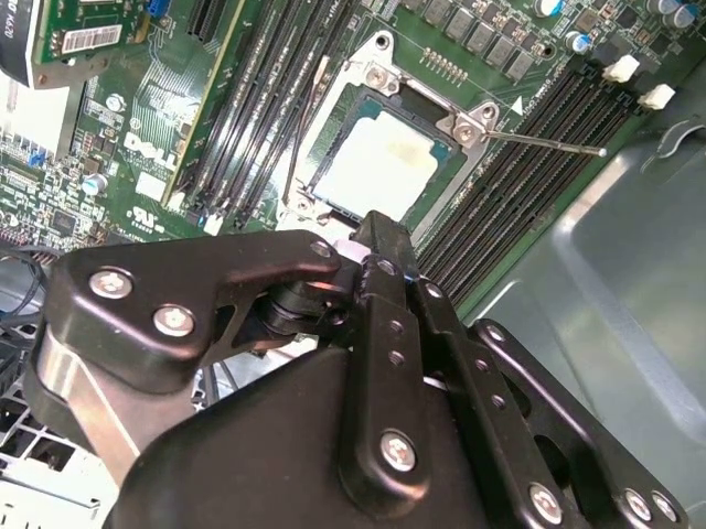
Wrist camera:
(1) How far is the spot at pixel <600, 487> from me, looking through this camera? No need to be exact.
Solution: 0.08 meters.
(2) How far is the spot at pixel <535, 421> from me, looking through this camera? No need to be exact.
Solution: 0.10 meters.
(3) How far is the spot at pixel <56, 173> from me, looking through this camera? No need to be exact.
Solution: 0.22 meters.
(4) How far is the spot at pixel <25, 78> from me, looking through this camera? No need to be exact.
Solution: 0.13 meters.
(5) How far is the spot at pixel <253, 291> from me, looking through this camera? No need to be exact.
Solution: 0.09 meters.
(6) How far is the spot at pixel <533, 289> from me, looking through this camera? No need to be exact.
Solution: 0.22 meters.
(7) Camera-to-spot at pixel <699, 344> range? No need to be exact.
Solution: 0.13 meters.
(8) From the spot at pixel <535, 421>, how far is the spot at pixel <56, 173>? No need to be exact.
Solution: 0.24 meters.
